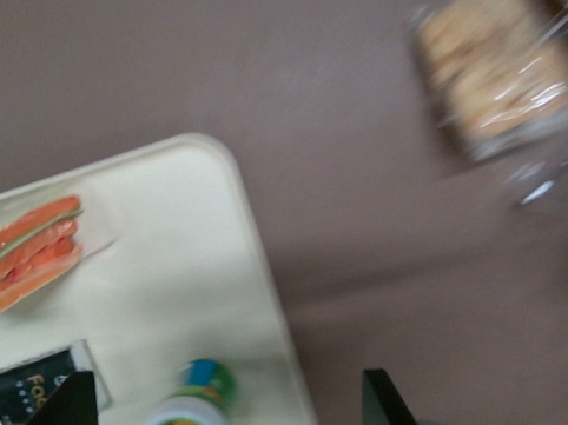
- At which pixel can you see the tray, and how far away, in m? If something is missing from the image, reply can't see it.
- 164,254, 0.335 m
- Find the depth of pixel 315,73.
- roughly 0.326 m
